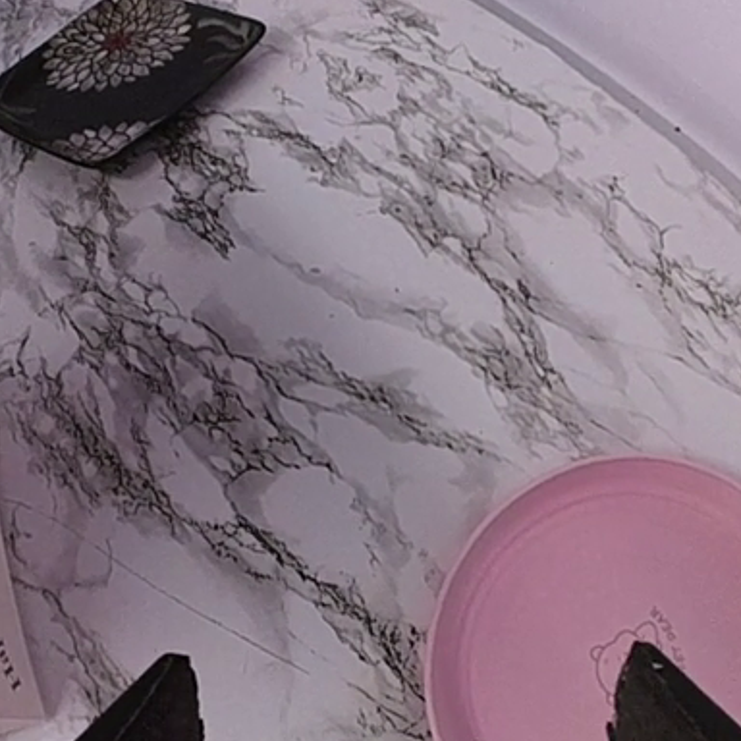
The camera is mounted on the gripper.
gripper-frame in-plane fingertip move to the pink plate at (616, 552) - 10.3 cm to the right / 12.9 cm down
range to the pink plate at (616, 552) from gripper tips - 23.4 cm
